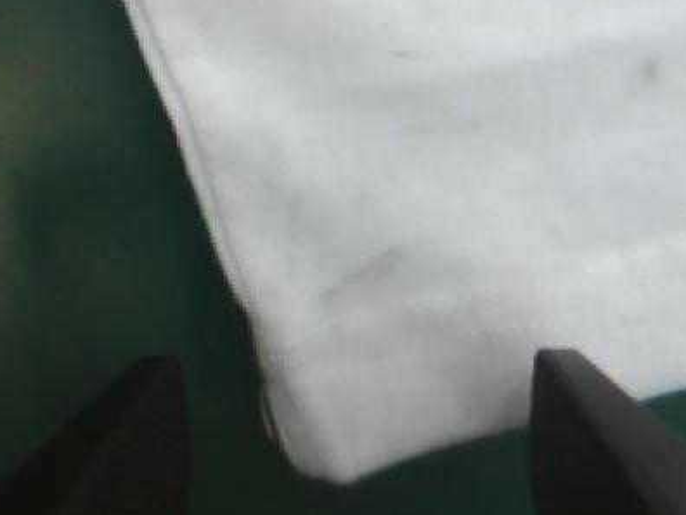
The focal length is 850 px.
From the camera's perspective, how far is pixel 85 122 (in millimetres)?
122

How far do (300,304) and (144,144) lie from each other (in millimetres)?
33

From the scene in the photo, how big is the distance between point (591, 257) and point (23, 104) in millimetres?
86

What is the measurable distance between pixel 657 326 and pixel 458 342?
0.03 m

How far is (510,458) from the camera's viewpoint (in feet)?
0.47

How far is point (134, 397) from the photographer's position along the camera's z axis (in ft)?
0.34

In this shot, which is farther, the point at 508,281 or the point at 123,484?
the point at 508,281

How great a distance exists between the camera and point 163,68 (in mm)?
118

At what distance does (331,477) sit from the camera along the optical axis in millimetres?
138

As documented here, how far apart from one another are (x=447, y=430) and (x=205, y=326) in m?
0.04

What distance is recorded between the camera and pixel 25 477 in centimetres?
8.8

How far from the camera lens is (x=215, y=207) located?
124 mm

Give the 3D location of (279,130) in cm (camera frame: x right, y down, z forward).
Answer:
(-0.9, -1.8, 12.1)

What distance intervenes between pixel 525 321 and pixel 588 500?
3.9cm

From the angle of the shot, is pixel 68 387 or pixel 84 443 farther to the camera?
pixel 68 387

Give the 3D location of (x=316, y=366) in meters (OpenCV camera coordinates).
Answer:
(-0.004, 0.016, 0.131)

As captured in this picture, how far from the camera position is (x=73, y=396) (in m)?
0.14

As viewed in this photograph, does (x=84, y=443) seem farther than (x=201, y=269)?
No

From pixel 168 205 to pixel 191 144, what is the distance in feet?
0.04

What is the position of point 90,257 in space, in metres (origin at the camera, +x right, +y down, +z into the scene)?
(-0.038, 0.000, 0.129)

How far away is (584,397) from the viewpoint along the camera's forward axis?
10.1cm
